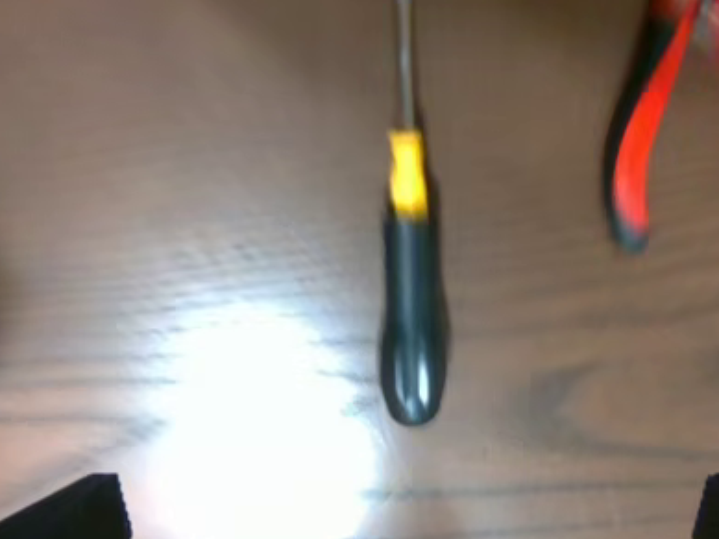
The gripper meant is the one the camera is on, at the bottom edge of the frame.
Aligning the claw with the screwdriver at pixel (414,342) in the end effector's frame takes 0.002 m to the right and 0.023 m down.
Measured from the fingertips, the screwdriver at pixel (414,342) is 0.106 m away.
